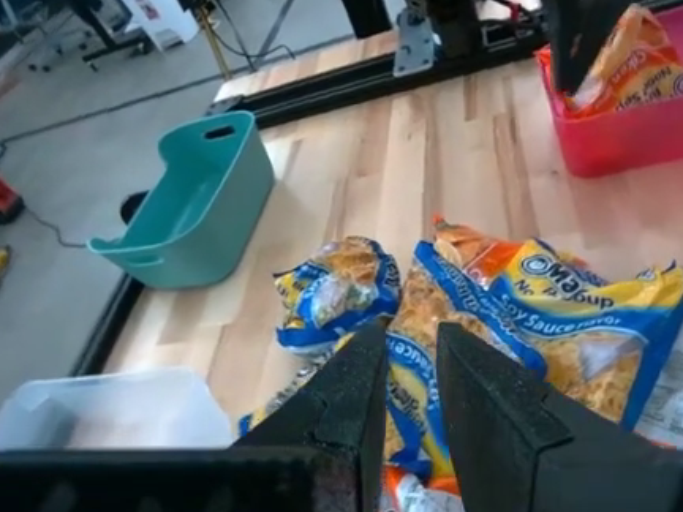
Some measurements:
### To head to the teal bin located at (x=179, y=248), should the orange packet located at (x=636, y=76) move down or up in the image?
down

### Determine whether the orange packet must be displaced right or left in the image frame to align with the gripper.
left

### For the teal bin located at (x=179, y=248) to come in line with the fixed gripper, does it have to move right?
yep

